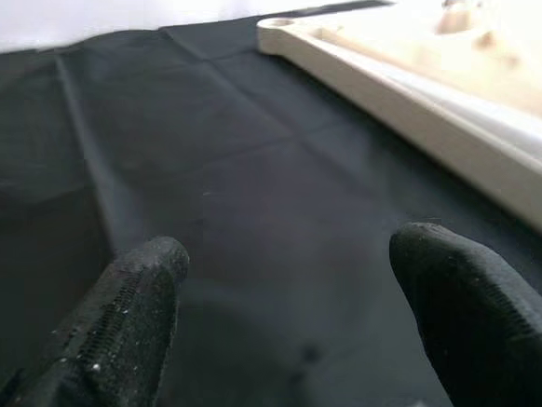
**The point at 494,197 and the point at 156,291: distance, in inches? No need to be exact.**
10 in

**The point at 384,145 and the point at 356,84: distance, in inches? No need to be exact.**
3 in

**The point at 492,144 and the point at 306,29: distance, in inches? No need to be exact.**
14 in

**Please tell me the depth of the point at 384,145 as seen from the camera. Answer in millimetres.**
339 mm

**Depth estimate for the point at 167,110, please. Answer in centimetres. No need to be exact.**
41 cm

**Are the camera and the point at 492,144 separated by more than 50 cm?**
nope

